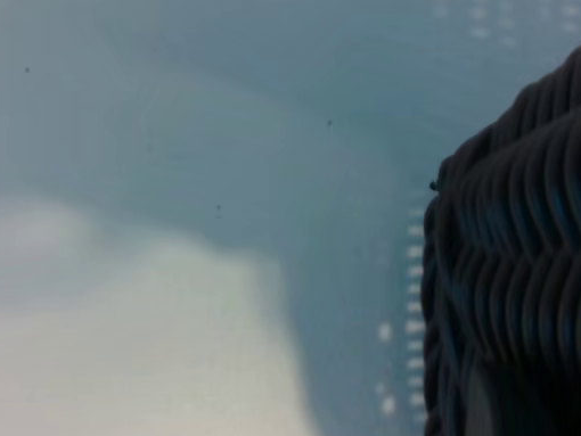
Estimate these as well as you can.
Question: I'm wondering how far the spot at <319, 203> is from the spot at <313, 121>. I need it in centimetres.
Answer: around 1.6 cm

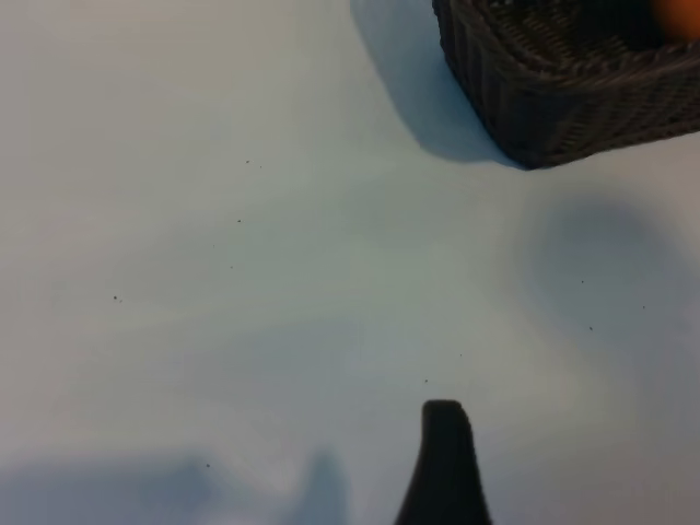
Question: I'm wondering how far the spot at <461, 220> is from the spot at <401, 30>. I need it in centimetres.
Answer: around 13.4 cm

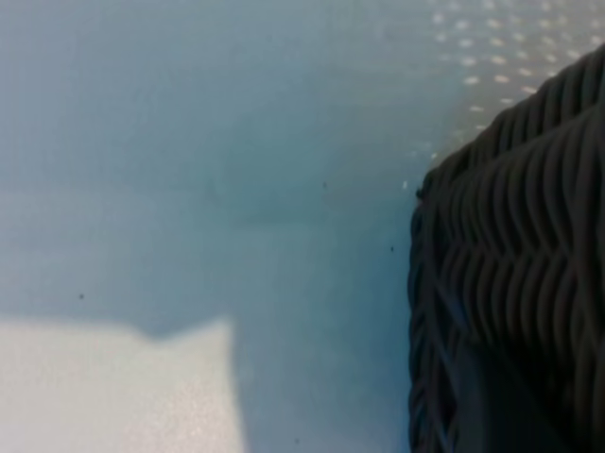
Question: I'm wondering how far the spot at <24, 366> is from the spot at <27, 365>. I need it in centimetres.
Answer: around 0.1 cm

